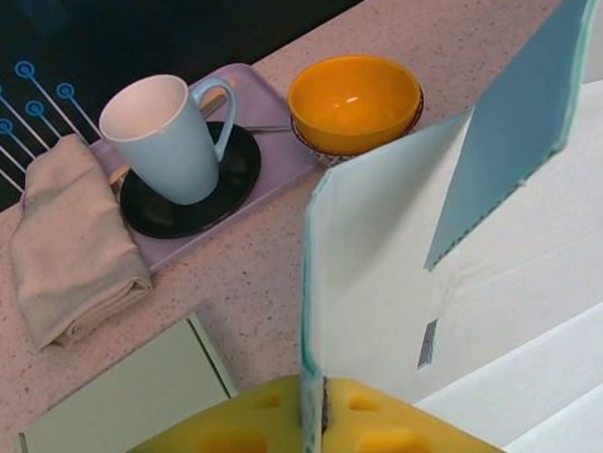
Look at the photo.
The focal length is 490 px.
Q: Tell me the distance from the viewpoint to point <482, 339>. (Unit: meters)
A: 0.156
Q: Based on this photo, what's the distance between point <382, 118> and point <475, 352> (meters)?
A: 0.315
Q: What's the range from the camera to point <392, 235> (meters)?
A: 0.103
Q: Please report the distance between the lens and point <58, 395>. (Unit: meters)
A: 0.411
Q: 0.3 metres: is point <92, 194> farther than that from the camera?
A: Yes
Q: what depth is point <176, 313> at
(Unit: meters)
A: 0.429
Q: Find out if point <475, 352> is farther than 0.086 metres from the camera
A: Yes
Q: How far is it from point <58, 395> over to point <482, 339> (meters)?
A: 0.379
